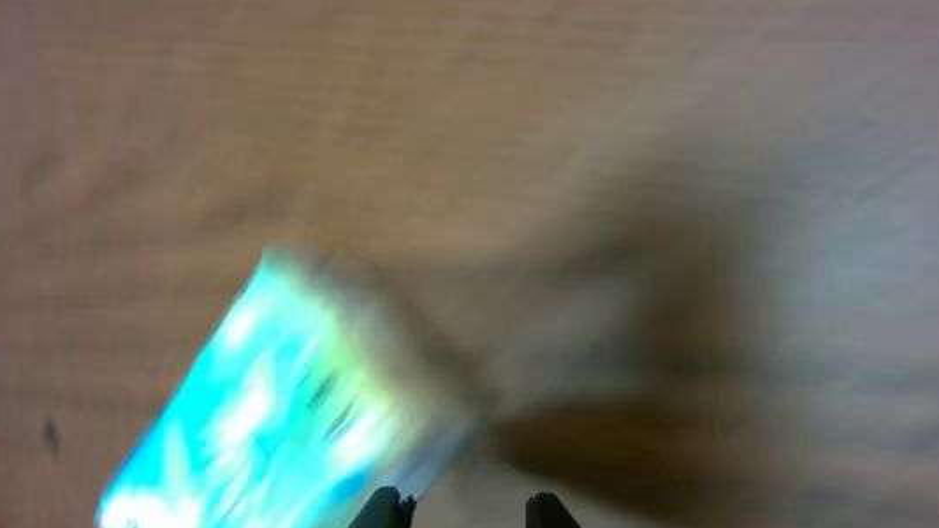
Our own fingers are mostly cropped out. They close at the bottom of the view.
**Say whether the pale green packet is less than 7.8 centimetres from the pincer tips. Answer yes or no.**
Yes.

